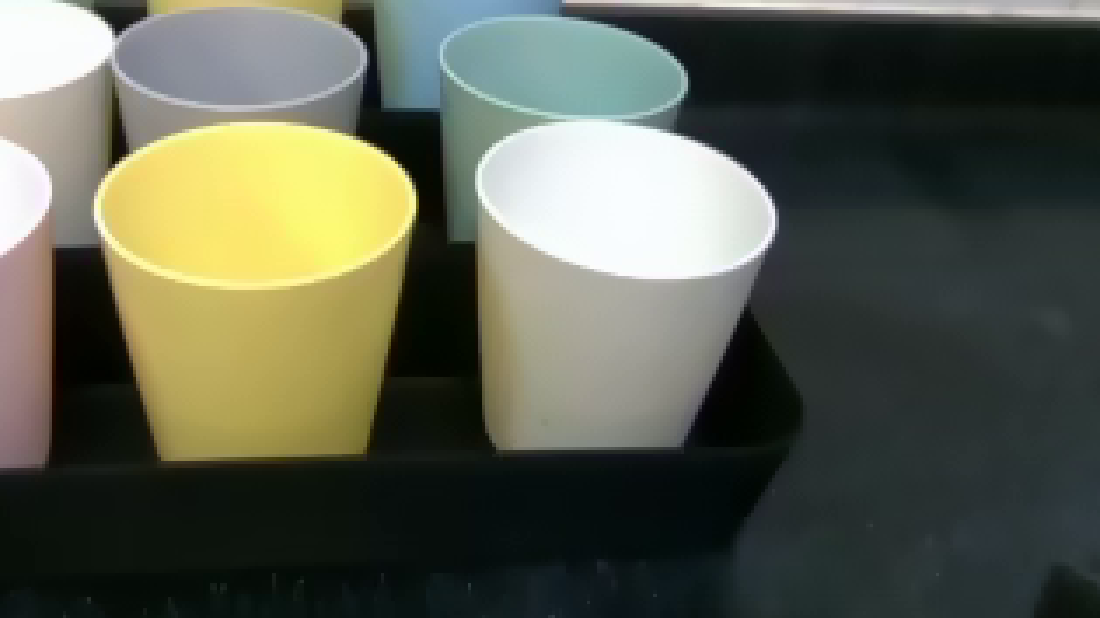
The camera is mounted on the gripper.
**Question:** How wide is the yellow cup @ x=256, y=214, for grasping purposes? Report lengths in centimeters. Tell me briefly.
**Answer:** Measured across, the yellow cup @ x=256, y=214 comes to 6.3 centimeters.

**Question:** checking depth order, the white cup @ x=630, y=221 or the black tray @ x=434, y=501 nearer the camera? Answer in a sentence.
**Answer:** Comparing the white cup @ x=630, y=221 and the black tray @ x=434, y=501, the smaller distance from the camera belongs to the black tray.

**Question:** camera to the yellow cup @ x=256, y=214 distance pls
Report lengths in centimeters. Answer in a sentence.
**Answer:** The yellow cup @ x=256, y=214 has a depth from the camera of 29.9 centimeters.

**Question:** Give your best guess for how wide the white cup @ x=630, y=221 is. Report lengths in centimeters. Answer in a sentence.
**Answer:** Side to side, the width of the white cup @ x=630, y=221 is about 6.3 centimeters.

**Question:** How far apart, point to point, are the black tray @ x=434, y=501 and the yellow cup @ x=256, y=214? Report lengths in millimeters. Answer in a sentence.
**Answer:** The black tray @ x=434, y=501 and the yellow cup @ x=256, y=214 sit about 89 millimeters from each other.

